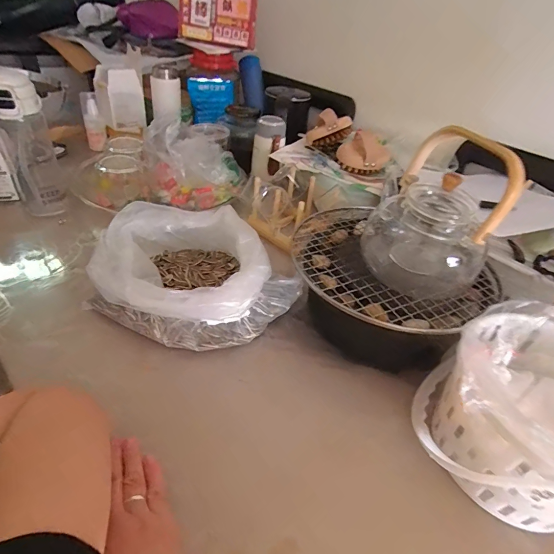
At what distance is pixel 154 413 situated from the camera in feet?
1.198

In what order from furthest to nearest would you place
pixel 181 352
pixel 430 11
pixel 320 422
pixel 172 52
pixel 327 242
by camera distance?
1. pixel 430 11
2. pixel 172 52
3. pixel 327 242
4. pixel 181 352
5. pixel 320 422

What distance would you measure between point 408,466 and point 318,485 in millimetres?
101

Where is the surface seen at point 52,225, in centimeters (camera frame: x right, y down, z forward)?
(-43.7, -10.0, 69.5)

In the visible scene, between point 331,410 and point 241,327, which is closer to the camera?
point 331,410

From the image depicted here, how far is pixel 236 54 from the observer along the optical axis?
1.028 metres

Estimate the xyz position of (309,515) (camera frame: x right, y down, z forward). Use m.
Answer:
(0.029, 0.218, 0.325)

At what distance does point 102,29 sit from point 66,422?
1.369 metres

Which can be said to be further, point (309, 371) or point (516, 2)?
point (516, 2)

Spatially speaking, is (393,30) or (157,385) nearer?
(157,385)

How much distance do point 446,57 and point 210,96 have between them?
949mm

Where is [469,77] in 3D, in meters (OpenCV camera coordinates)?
(0.736, -0.764, 1.363)

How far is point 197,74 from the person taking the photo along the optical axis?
3.392ft

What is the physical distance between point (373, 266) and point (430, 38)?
4.368ft

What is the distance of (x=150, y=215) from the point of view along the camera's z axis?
0.493 m

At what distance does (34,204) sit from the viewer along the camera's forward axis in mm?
655

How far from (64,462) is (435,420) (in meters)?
0.349

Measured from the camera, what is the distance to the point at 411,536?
1.071 ft

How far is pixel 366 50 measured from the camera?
1473 mm

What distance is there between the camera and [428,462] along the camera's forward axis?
1.229 feet

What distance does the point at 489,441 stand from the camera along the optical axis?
0.294 m

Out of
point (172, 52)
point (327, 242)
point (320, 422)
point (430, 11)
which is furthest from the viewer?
point (430, 11)

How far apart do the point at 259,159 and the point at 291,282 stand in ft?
1.436
